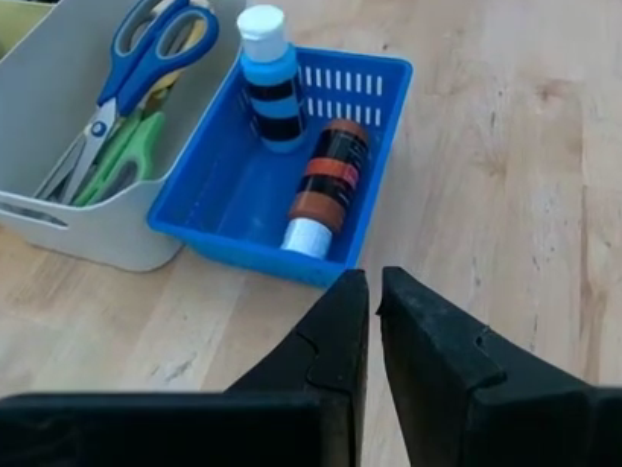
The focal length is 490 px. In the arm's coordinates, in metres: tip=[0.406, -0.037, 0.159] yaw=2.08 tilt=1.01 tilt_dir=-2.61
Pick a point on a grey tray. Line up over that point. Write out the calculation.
Grey tray: at (17, 148)
Where the gripper would land: (359, 444)
Error right in the image ~ -0.219 m
Error up in the image ~ 0.172 m
Image right, in the arm's axes = (cos(yaw), sin(yaw)) = (cos(2.08), sin(2.08)) = (-0.487, 0.873)
Image up, in the arm's axes = (-sin(yaw), cos(yaw)) = (-0.873, -0.487)
Move = error right * image right + error up * image up = -0.219 * (-0.487, 0.873) + 0.172 * (-0.873, -0.487) = (-0.044, -0.275) m
Goal = tip + move = (0.406, -0.037) + (-0.044, -0.275) = (0.362, -0.312) m
Distance to move = sqrt((-0.044)**2 + (-0.275)**2) = 0.278 m
Lined up to begin with (within 0.02 m)? 0.278 >= 0.02, so no
